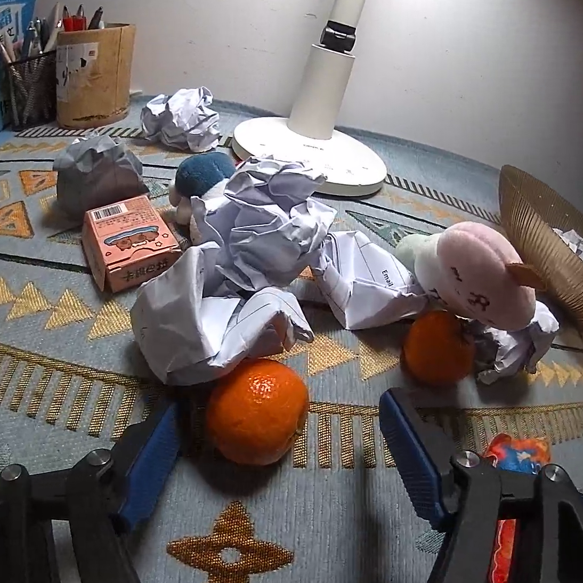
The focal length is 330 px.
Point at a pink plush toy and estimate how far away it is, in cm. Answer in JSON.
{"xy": [467, 266], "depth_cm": 11.0}
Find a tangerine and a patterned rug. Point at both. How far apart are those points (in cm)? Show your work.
Tangerine: at (257, 411), depth ≈ 9.7 cm
Patterned rug: at (11, 360), depth ≈ 11.5 cm
Offset across the image ≈ 12.1 cm
Depth offset = 11.5 − 9.7 = 1.8 cm
Total distance = √(offset across the image² + depth offset²) = √(12.1² + 1.8²) = 12.2 cm
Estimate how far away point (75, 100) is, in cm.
25.0
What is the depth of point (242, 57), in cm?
30.6
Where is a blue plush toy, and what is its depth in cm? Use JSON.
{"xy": [203, 175], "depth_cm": 16.1}
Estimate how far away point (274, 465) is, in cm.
12.0
